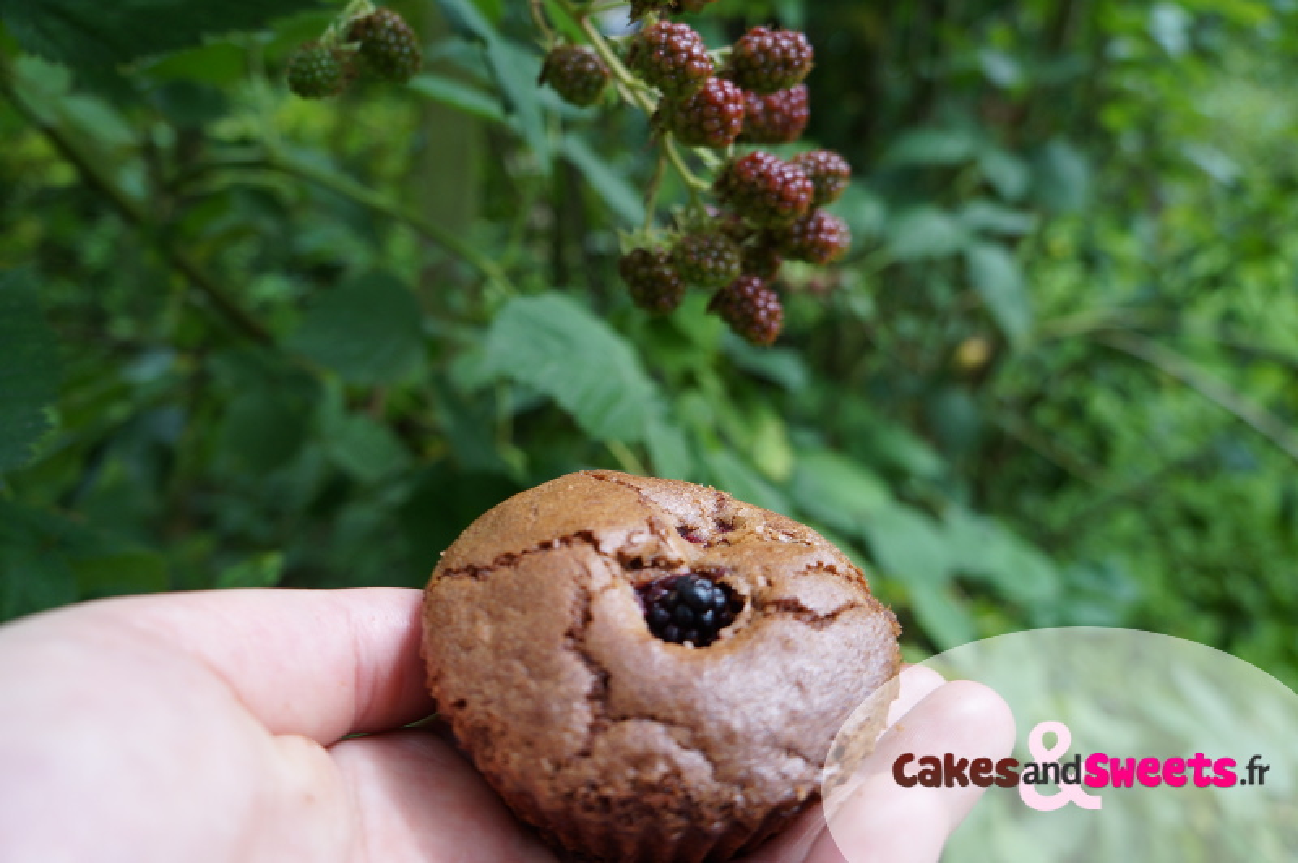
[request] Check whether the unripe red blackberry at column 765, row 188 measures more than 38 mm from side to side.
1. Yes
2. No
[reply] 2
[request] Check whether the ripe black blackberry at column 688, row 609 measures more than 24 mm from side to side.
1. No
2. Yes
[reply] 1
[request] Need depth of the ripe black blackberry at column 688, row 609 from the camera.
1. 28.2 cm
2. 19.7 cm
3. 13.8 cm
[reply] 2
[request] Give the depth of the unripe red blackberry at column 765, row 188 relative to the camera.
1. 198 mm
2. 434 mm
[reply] 1
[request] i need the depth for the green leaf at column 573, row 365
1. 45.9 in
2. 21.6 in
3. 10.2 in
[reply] 3
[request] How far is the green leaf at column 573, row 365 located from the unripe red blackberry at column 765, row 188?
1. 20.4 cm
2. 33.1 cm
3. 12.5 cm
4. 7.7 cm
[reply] 4
